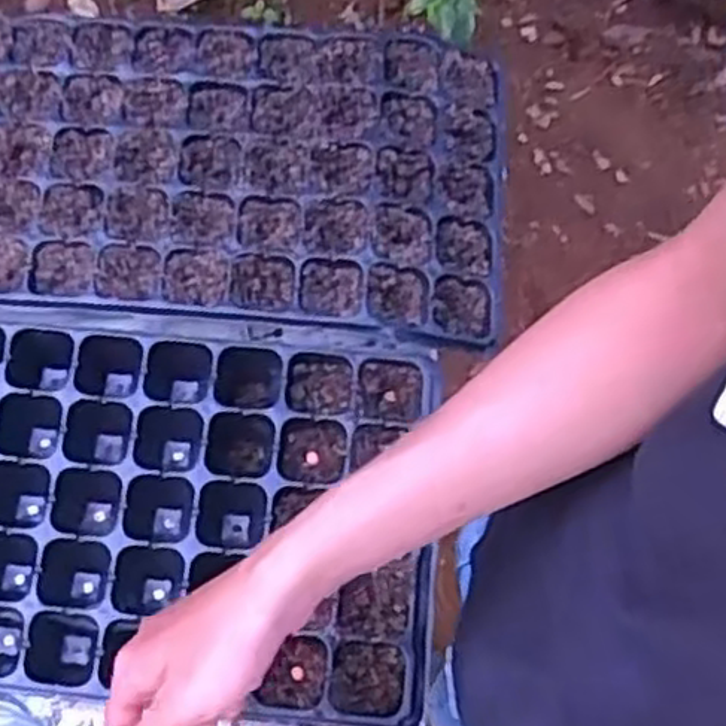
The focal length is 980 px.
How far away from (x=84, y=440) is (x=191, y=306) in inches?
5.10

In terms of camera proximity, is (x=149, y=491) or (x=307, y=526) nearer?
(x=307, y=526)

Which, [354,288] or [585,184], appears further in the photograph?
[585,184]

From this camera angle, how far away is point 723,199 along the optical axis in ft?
1.384

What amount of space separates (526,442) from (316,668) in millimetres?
276

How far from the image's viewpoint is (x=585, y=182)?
1.937 meters

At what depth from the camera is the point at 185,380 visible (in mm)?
759

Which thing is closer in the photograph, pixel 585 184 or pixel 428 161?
pixel 428 161

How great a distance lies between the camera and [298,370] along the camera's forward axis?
2.394 feet

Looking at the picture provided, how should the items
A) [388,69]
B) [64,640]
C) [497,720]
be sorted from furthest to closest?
[388,69] > [64,640] > [497,720]

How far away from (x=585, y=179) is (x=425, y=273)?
1247 millimetres

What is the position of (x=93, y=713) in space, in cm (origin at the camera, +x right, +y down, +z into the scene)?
(-18.8, 24.4, 65.2)

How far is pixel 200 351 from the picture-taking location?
2.416ft

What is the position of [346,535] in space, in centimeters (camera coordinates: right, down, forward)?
(-0.8, 8.0, 44.5)

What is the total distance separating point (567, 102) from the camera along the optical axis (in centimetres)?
201.3

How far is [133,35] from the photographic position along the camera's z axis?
33.09 inches

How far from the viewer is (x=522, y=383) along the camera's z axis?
454 millimetres

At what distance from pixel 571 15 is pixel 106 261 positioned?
1.578 meters

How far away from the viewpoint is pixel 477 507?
0.463m

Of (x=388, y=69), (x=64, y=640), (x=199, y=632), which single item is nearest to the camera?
(x=199, y=632)

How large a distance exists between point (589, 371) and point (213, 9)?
160.3 centimetres

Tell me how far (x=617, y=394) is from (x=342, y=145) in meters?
0.428

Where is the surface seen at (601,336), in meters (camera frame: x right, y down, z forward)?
(0.103, -0.010, 0.446)
